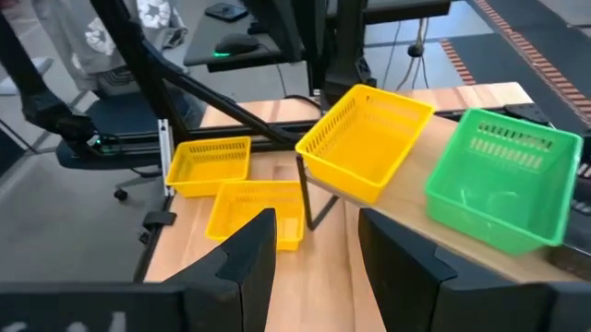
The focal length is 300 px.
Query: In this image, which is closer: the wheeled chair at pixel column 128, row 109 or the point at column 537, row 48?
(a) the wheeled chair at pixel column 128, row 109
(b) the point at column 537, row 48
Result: a
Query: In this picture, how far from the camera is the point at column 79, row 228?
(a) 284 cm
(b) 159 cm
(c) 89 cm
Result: b
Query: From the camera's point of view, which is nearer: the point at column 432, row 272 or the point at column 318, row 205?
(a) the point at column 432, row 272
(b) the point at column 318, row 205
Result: a
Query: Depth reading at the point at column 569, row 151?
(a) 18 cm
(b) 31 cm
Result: b
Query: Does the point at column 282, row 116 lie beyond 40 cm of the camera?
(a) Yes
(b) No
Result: a
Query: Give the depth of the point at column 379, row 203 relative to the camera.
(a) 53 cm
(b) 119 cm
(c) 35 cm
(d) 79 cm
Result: c
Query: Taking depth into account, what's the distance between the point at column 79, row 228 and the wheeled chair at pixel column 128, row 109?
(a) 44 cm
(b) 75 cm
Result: b
